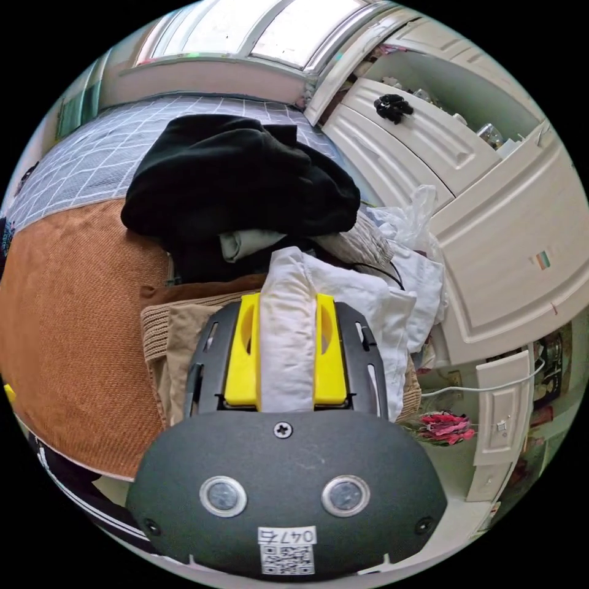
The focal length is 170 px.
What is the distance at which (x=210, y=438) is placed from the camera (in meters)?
0.039

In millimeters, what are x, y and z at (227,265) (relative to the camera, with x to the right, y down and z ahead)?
(-102, -49, 241)

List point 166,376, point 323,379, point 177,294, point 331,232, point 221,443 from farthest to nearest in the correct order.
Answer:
1. point 331,232
2. point 177,294
3. point 166,376
4. point 323,379
5. point 221,443

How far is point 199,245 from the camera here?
0.227m

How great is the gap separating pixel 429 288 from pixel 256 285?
473 millimetres

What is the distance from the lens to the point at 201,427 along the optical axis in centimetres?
4.2

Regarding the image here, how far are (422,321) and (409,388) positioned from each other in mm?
265

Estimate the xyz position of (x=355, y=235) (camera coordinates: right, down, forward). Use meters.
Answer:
(0.132, -0.142, 0.358)

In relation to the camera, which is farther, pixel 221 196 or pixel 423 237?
pixel 423 237

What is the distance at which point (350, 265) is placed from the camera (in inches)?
14.24

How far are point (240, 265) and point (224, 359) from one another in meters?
0.202

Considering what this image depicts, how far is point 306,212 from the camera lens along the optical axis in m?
0.253

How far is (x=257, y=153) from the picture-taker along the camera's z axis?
16.0 cm

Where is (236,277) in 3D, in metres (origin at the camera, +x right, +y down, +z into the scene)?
(-0.091, -0.033, 0.251)

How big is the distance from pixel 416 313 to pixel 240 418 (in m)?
0.490

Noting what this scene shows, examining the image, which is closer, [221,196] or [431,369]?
[221,196]

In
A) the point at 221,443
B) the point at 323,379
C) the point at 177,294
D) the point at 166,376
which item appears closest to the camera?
the point at 221,443

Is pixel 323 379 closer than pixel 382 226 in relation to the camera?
Yes

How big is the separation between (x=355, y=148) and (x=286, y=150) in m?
0.854

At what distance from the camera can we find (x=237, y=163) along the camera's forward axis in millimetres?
159

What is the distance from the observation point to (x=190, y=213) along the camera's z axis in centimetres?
18.7

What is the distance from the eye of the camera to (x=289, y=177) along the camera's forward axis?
0.659 ft

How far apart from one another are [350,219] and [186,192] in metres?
0.289
